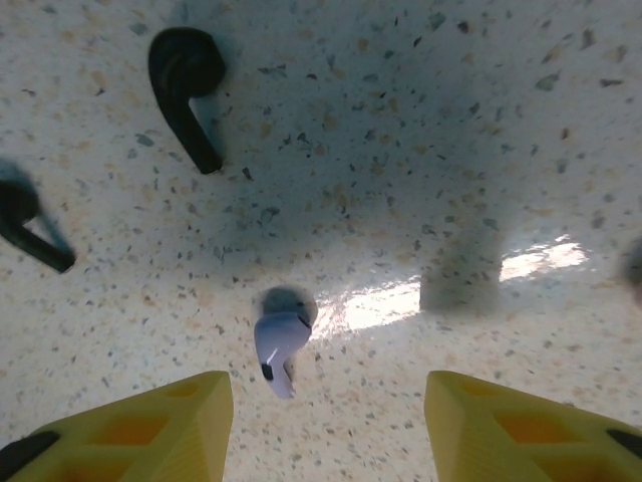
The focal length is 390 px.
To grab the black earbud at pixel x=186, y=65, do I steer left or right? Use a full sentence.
To bring the tool in line with the black earbud at pixel x=186, y=65, nudge it left.

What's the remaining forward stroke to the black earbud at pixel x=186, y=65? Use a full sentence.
The axial distance from the jaws to the black earbud at pixel x=186, y=65 is 2.5 centimetres.

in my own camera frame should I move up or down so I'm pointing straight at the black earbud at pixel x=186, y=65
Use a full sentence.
Going by the hand-eye camera, the hand must shift toward the black earbud at pixel x=186, y=65 up.

